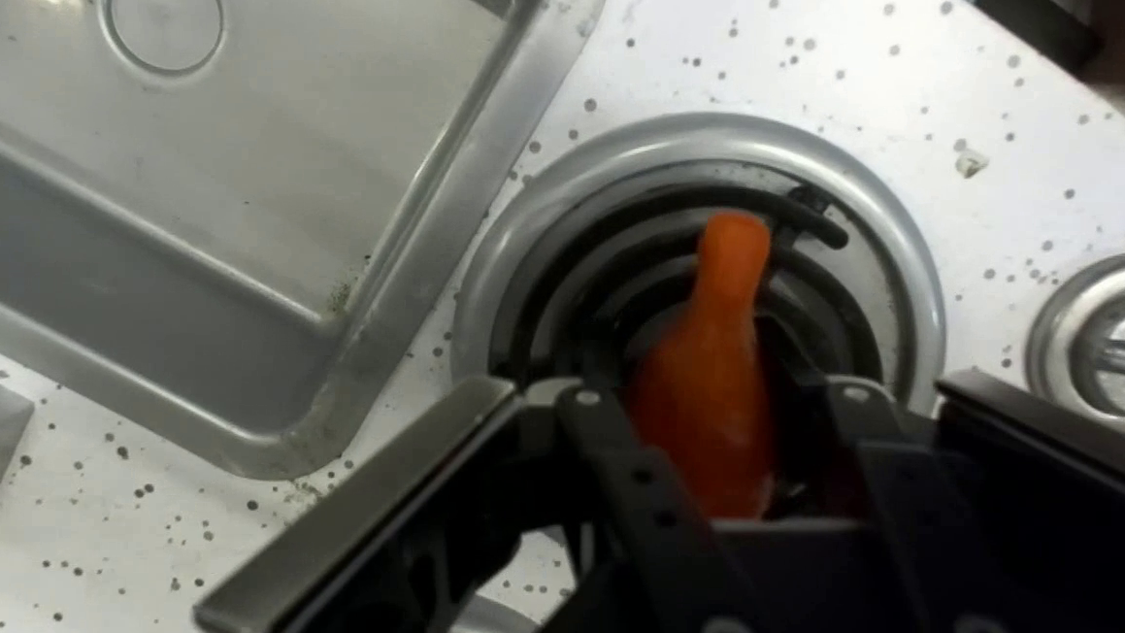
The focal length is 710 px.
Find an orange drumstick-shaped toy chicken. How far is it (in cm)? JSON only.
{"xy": [699, 408], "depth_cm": 15.5}
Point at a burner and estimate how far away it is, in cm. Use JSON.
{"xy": [579, 282], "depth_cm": 18.4}
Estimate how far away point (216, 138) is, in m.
0.25
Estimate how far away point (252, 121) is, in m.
0.24
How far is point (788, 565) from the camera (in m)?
0.09
